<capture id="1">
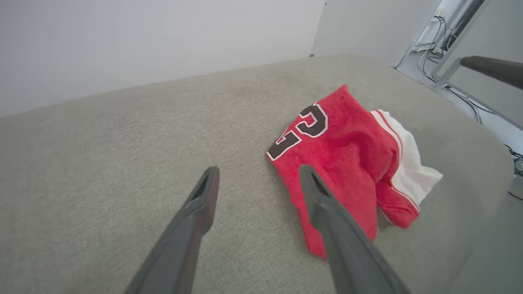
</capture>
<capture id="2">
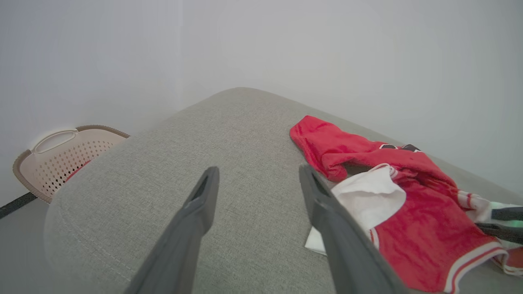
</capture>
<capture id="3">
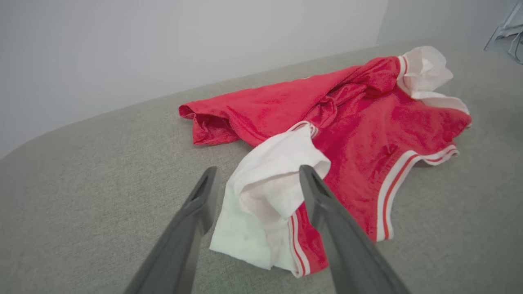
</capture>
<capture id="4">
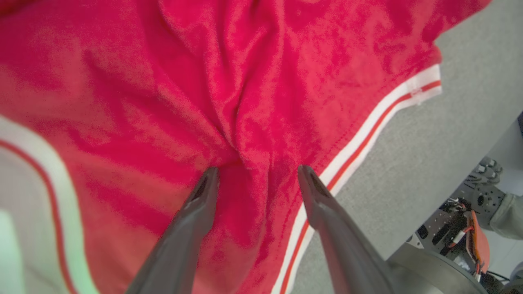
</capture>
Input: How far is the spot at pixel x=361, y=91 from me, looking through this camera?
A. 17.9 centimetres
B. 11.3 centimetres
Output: B. 11.3 centimetres
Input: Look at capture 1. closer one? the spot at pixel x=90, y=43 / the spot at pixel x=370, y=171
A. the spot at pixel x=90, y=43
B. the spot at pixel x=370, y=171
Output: B. the spot at pixel x=370, y=171
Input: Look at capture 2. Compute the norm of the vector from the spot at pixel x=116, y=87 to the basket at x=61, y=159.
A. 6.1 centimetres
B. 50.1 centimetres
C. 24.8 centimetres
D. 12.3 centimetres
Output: C. 24.8 centimetres
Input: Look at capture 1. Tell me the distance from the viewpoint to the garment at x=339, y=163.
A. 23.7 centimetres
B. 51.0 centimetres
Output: A. 23.7 centimetres
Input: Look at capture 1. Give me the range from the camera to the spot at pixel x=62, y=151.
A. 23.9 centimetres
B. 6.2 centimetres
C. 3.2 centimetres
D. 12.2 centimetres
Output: A. 23.9 centimetres
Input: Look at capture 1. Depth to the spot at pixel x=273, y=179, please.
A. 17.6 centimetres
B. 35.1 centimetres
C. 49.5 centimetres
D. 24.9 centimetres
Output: D. 24.9 centimetres
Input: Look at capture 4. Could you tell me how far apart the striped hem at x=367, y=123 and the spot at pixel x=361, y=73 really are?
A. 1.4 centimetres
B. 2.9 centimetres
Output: B. 2.9 centimetres
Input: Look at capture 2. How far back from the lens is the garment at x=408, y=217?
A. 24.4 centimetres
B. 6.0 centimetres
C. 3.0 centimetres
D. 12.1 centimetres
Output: A. 24.4 centimetres
